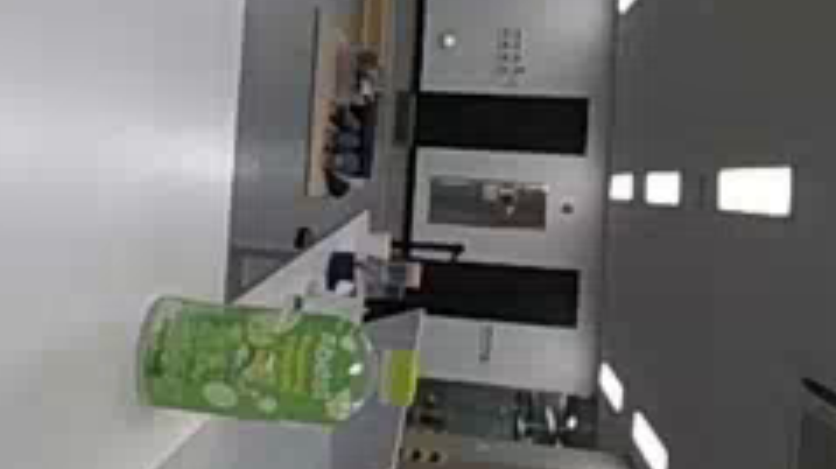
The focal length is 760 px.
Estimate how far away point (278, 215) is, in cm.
437.6
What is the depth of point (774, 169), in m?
4.508
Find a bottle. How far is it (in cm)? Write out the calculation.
Location: (246, 362)
Endpoints: (143, 351), (414, 380)
Span in pixels = sqrt((414 - 143)^2 + (380 - 351)^2) = 273 px
Real span: about 15.1 cm
Depth = focal length * real span / span in pixels = 760 * 15.1 / 273 = 42.0 cm
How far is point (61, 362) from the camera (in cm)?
35.5
